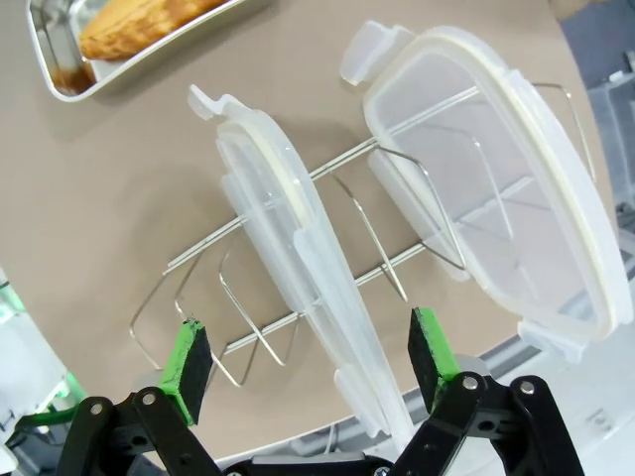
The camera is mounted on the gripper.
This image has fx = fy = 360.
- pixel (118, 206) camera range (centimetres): 26.6
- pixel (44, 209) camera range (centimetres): 26.5
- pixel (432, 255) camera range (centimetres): 27.4
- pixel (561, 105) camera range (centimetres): 24.8
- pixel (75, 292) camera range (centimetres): 28.0
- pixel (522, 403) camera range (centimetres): 8.2
